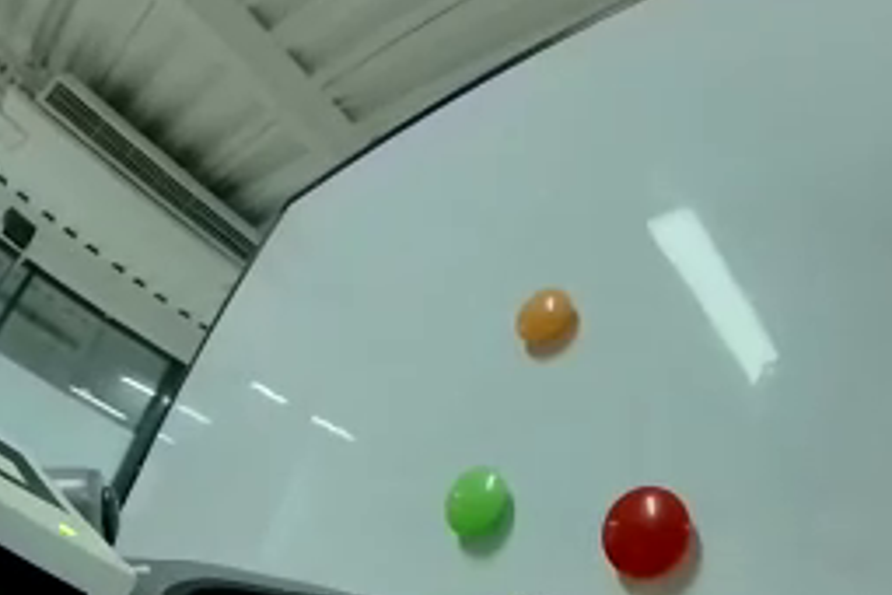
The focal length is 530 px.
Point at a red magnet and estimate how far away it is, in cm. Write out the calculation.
Pixel: (648, 537)
Endpoints: (648, 488), (648, 586)
Span in pixels = 586 - 488 = 98 px
Real span ≈ 3.1 cm
Depth = focal length * real span / span in pixels = 530 * 3.1 / 98 = 16.8 cm
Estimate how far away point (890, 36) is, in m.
0.219
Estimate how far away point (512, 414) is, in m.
0.240
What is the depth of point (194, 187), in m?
2.298
